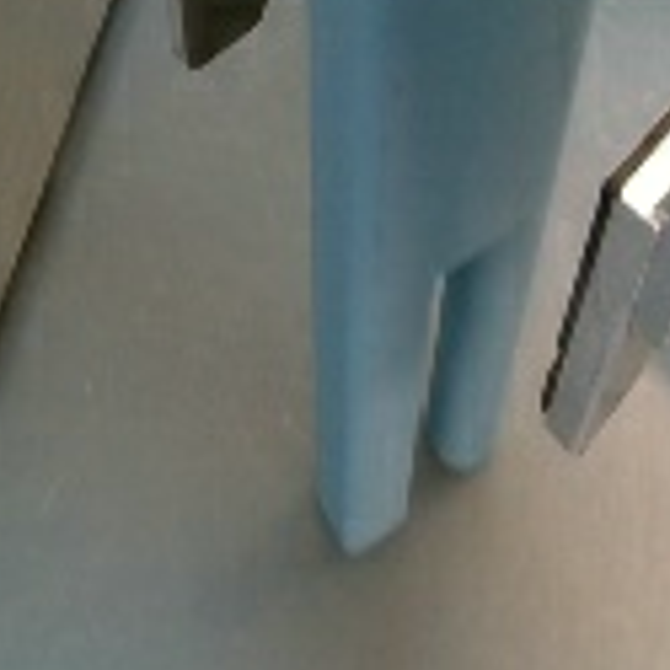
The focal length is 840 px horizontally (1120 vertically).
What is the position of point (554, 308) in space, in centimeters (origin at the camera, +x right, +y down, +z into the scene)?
(6.7, -0.6, 25.7)

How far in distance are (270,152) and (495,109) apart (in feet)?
0.496

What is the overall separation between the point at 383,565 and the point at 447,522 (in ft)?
0.065

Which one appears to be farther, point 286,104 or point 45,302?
point 286,104

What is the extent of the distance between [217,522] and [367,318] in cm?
8.4

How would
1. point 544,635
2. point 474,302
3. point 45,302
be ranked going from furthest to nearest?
point 45,302 > point 544,635 > point 474,302

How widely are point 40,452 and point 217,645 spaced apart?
0.067 m

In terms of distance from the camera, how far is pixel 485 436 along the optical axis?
225 mm

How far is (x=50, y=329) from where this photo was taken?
0.829ft

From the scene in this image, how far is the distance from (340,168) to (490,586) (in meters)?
0.110

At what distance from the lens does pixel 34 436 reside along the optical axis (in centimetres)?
23.6

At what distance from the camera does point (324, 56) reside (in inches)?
5.15

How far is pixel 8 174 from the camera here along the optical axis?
0.263 meters

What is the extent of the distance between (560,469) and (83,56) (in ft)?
0.639

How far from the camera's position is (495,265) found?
0.594 feet

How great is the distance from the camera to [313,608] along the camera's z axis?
21.3 centimetres

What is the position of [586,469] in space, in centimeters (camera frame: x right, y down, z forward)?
(7.0, 2.8, 23.2)

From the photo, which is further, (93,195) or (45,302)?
(93,195)

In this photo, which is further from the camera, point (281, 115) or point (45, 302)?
point (281, 115)

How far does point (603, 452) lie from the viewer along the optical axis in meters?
0.234

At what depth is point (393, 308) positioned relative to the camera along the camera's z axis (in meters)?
0.162

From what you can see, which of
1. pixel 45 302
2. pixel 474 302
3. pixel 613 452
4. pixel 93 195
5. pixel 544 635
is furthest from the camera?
pixel 93 195

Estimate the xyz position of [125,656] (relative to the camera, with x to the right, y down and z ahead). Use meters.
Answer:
(-0.052, 0.060, 0.207)
